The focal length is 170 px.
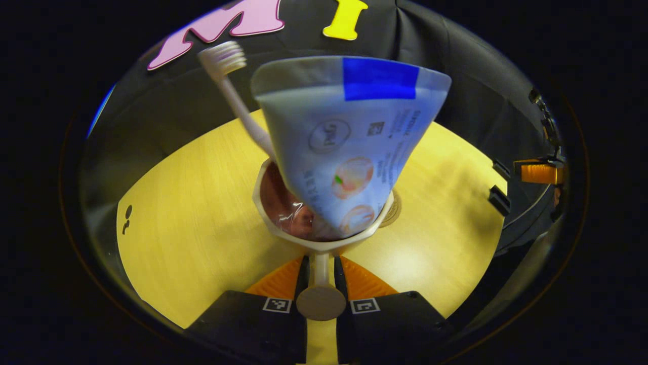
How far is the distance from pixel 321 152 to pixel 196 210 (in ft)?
0.90

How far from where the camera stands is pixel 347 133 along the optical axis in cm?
5.1

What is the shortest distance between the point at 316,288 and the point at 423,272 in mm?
177

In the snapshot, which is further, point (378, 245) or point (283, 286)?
point (378, 245)

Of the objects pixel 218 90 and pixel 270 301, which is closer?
pixel 270 301

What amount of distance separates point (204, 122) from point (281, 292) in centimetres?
47.1

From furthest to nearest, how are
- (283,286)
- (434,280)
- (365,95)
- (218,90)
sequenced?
(218,90)
(434,280)
(283,286)
(365,95)

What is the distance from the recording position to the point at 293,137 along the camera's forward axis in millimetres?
49

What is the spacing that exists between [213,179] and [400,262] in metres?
0.34

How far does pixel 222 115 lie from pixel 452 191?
589mm

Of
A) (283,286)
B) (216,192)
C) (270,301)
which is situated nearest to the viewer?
(270,301)

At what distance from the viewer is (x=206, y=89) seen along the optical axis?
24.6 cm

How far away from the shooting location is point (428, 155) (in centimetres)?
30.0

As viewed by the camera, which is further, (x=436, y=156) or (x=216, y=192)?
(x=436, y=156)

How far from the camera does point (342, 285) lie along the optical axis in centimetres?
8.5

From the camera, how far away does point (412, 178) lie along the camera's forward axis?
259 mm

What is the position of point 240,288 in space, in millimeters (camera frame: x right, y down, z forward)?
(-106, 149, 147)

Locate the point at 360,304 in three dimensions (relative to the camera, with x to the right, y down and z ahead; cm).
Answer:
(2.0, 7.2, 6.3)

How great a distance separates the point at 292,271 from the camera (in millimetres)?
105

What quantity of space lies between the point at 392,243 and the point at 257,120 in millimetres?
444

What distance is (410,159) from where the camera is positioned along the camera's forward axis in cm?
28.9

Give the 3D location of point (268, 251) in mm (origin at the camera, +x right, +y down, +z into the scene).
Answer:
(-71, 96, 185)

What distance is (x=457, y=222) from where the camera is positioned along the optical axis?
7.90 inches
